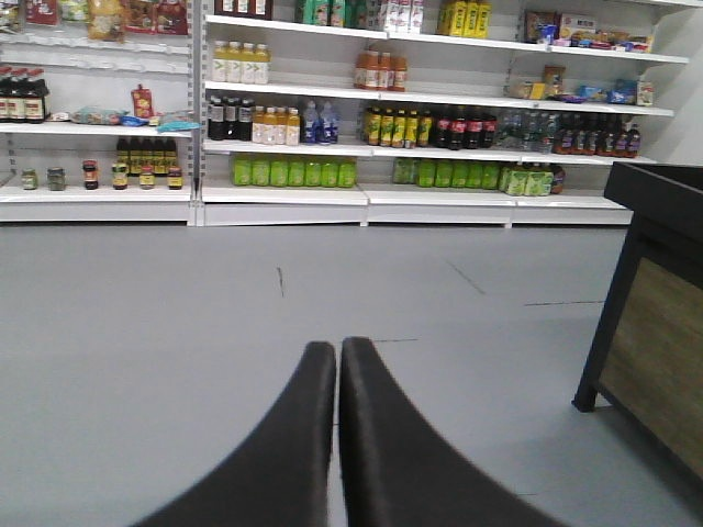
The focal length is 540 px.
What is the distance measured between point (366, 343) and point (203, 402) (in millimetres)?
1494

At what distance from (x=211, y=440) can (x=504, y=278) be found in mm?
1579

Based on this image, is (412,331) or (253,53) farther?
(253,53)

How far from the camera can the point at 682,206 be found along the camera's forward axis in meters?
1.218

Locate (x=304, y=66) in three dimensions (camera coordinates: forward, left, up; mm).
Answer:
(2922, 175, 940)

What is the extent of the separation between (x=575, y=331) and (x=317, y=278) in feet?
3.363

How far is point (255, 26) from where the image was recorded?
9.076 feet

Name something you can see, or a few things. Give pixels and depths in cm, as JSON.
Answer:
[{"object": "stand", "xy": [648, 331], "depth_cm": 139.1}]

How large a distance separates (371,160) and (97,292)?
1737 mm

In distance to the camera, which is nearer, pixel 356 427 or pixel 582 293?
pixel 356 427

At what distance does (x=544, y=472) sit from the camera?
53.68 inches

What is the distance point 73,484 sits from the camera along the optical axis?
1204 mm

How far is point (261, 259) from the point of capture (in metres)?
2.428

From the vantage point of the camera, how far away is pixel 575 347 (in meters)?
1.953

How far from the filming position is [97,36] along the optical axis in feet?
8.692

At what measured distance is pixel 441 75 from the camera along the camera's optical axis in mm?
3099

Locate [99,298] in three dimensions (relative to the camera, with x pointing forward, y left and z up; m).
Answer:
(1.991, 0.866, -0.207)

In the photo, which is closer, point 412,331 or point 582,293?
point 412,331
